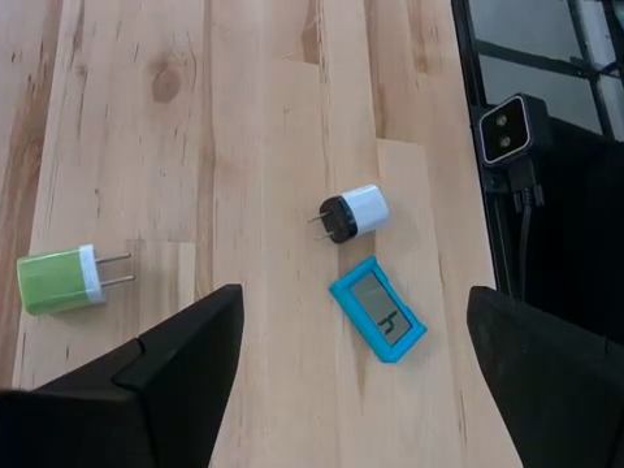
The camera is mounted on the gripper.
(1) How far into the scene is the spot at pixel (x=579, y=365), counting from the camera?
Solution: Maybe 6.6 centimetres.
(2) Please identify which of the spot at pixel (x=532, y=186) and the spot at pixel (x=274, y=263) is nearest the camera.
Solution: The spot at pixel (x=274, y=263) is in front.
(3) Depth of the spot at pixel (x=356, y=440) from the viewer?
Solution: The depth is 26.0 centimetres.
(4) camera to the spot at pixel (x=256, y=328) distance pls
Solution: Somewhere near 25.8 centimetres.
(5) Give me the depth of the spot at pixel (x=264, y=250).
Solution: Approximately 27.3 centimetres.
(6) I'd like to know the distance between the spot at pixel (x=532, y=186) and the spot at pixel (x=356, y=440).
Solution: They're about 22.2 centimetres apart.
